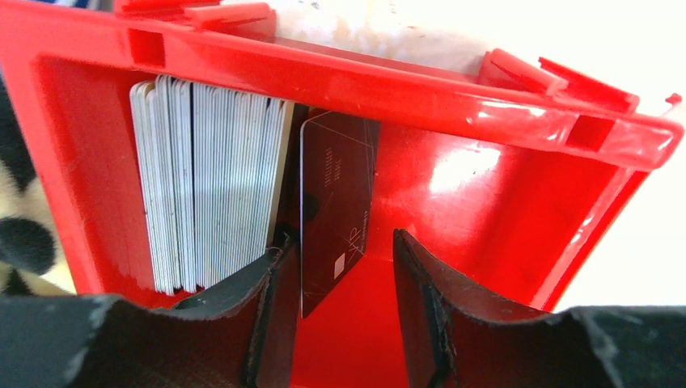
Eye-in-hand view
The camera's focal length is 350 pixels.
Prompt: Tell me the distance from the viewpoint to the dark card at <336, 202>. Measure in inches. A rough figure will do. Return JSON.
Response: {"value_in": 5}

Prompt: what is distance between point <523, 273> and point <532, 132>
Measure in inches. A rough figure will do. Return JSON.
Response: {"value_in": 3}

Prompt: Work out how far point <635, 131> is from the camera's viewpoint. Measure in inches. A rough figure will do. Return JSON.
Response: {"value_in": 3}

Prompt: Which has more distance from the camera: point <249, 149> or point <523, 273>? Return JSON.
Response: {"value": "point <523, 273>"}

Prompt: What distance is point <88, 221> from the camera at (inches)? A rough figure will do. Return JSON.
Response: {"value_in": 4}

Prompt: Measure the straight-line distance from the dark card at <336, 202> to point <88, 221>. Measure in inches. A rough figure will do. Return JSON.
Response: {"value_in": 3}

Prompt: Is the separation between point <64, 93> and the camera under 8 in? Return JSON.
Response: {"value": true}

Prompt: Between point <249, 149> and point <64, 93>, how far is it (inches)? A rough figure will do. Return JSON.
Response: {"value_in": 2}

